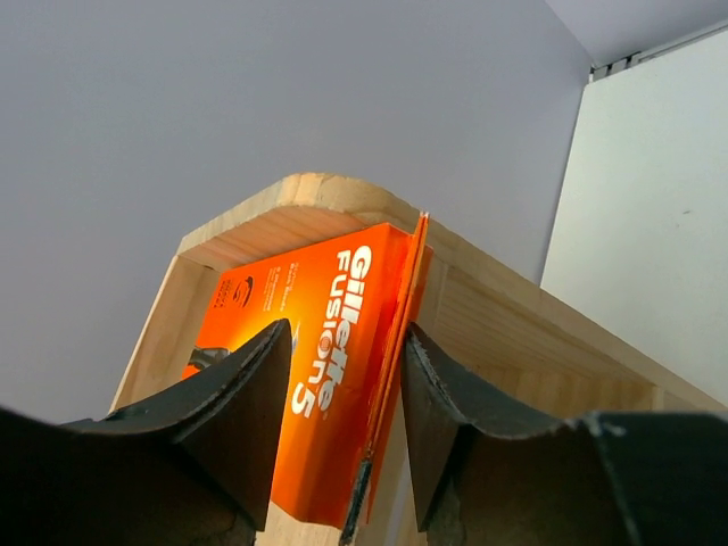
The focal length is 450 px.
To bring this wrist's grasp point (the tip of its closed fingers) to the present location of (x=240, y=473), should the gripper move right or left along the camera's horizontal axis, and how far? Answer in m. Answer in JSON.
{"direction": "left", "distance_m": 0.019}

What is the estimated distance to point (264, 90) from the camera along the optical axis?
42.3 cm

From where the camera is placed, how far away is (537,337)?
0.264 m

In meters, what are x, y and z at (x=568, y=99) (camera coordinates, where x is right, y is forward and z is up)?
(0.324, 0.694, 0.280)

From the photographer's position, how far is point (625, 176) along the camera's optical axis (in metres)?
0.602

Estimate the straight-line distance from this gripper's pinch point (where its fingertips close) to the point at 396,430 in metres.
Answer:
0.042

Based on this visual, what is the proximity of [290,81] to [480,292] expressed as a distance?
32.4 cm

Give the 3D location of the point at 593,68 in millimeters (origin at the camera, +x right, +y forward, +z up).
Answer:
(386, 737, 349)

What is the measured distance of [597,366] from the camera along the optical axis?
0.292 meters

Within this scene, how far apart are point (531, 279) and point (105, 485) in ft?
2.144

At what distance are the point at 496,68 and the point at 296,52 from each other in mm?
303

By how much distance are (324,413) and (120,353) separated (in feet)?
0.928

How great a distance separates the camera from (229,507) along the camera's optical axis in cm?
8.1

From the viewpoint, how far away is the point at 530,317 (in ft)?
0.769

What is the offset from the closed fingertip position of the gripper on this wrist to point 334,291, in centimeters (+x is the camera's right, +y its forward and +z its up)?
(-0.5, 2.1, 1.2)

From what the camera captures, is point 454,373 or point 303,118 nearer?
point 454,373

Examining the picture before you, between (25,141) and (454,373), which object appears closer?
(454,373)

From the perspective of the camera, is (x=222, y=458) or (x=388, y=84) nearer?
(x=222, y=458)

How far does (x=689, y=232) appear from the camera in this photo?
20.05 inches

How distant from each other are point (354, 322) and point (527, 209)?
551mm

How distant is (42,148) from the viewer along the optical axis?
33.4 centimetres

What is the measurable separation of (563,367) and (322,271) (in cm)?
22.5

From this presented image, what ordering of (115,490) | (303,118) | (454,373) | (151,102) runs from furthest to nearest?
1. (303,118)
2. (151,102)
3. (454,373)
4. (115,490)

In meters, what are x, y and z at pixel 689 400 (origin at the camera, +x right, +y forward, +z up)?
(0.243, 0.327, -0.091)

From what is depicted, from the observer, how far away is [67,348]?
0.341 metres

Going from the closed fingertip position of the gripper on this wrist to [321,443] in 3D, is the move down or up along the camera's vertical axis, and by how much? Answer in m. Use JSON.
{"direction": "down", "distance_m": 0.035}

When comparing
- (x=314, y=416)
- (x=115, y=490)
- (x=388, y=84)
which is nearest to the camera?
(x=115, y=490)
